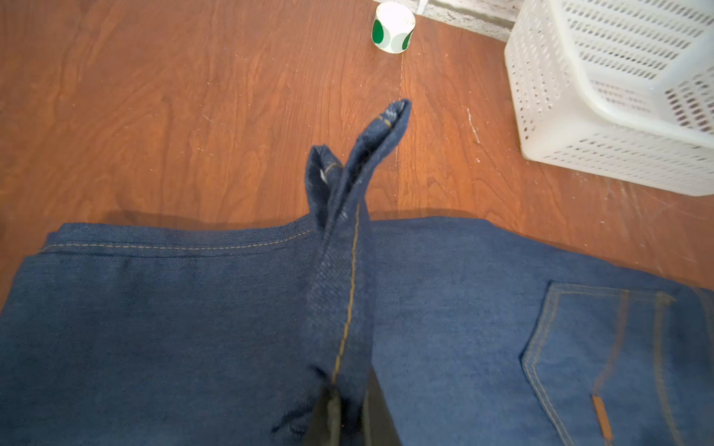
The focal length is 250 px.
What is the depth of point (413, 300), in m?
0.232
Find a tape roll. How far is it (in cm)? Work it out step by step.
Pixel: (392, 28)
Edge pixels: (374, 22), (411, 33)
Size in pixels = sqrt((411 - 374)**2 + (33 - 22)**2) = 39 px
Real size ~ 5.1 cm
Distance = focal length * real size / size in pixels = 250 * 5.1 / 39 = 32.7 cm
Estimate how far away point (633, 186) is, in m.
0.358
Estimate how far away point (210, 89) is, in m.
0.271
